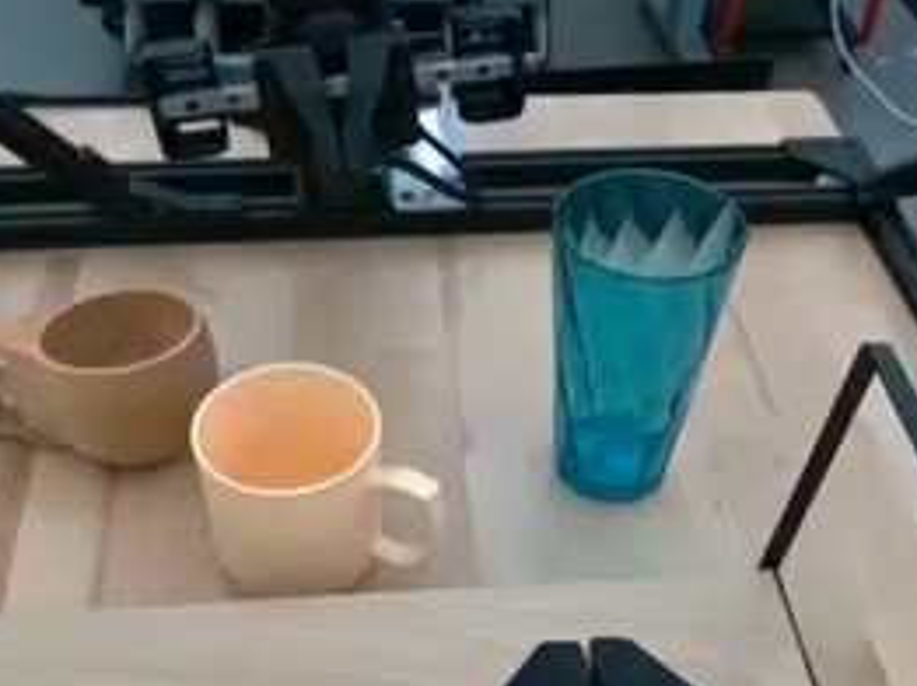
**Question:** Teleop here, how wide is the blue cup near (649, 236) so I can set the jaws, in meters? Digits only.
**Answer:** 0.072

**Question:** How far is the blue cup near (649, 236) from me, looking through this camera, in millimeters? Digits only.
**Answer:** 554

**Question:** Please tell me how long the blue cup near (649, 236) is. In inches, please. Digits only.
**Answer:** 6.4

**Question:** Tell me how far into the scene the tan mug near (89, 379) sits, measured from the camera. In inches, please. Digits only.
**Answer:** 22.2

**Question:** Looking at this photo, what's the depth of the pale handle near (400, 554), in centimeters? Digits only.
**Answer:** 54.7

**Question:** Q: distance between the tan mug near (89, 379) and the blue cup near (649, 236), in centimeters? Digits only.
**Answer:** 28.6

